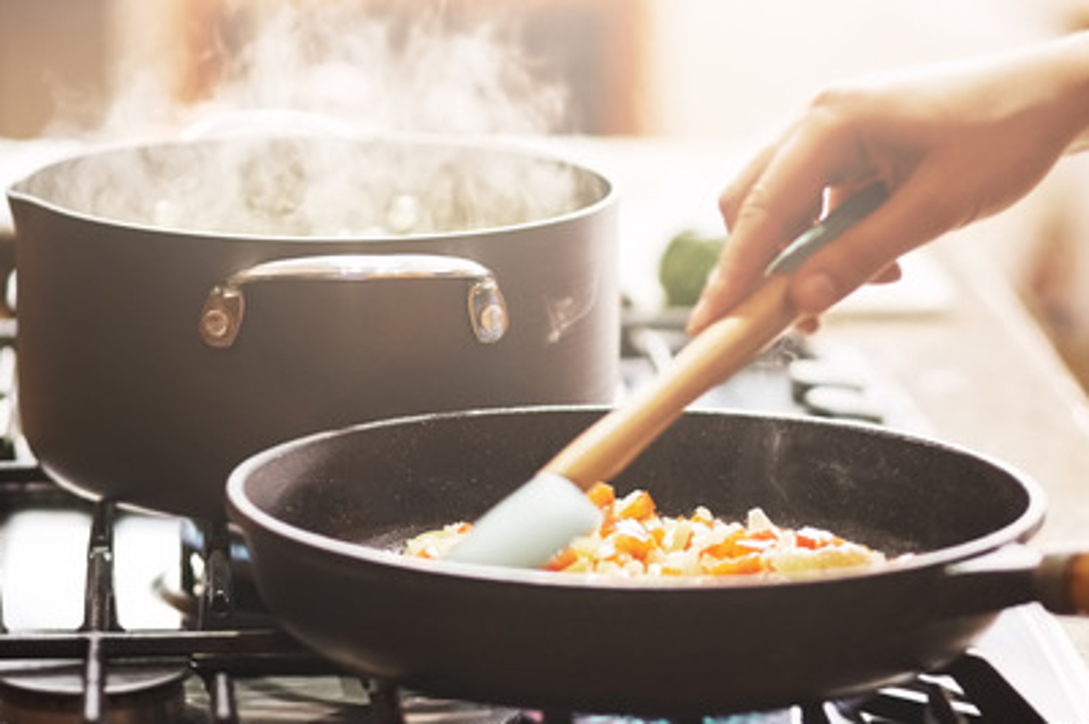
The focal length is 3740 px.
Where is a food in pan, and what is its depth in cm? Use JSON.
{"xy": [681, 545], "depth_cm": 144.4}
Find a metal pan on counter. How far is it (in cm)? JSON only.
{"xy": [654, 621], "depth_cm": 125.5}
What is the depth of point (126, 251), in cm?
145.6
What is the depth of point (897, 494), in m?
1.491
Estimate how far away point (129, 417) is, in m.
1.480
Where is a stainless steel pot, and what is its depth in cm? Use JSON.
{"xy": [298, 298], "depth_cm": 145.0}
